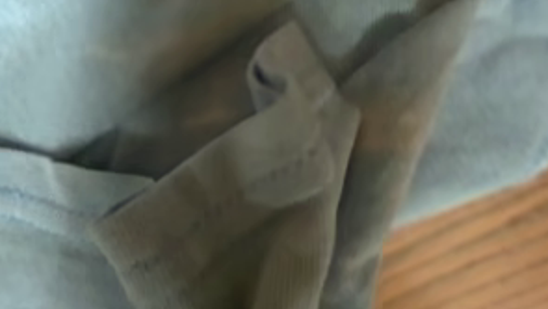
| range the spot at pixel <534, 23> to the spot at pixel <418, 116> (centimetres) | 3 |
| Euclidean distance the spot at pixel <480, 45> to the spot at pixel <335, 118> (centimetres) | 4 |
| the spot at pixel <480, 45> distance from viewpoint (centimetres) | 14 |
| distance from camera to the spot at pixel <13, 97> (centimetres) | 15 |
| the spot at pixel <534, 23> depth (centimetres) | 14 |
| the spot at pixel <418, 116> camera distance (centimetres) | 14 |
